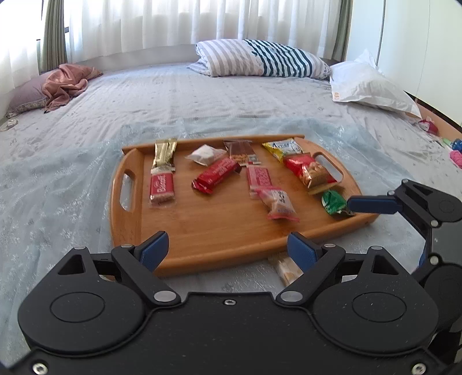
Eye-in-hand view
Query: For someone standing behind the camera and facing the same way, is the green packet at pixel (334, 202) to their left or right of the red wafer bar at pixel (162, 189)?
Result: right
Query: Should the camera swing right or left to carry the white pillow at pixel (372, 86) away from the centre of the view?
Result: left
